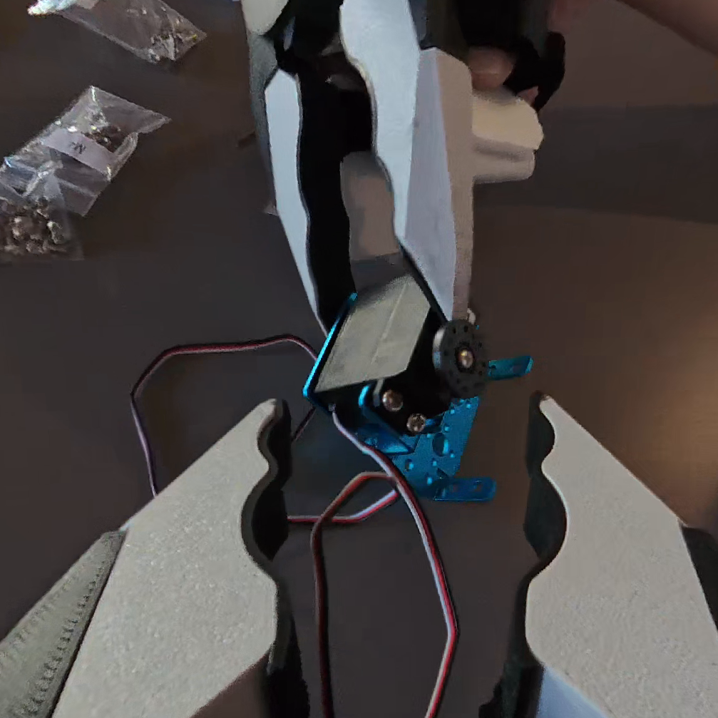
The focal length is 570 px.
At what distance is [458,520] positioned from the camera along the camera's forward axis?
192 millimetres

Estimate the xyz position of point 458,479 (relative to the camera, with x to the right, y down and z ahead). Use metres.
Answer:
(0.034, 0.043, 0.189)

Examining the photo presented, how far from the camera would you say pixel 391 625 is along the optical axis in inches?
6.72

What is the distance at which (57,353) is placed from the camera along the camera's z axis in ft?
0.694

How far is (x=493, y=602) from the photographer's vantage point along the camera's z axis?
177mm

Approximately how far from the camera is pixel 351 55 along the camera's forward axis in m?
0.177

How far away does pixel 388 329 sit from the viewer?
0.545ft

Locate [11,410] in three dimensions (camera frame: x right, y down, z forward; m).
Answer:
(-0.112, 0.020, 0.199)

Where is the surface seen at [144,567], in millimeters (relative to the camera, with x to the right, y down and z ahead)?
(-31, 32, 84)

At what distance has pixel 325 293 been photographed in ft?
0.644

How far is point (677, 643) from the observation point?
6.4 centimetres

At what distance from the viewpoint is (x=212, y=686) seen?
64mm
